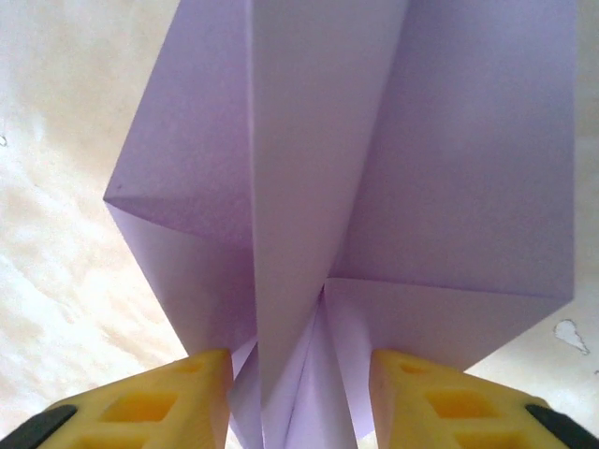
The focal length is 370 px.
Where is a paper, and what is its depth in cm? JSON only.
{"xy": [372, 153], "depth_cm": 8.1}
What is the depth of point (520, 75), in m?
0.079
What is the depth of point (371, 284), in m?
0.082
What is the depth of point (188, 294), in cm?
7.8
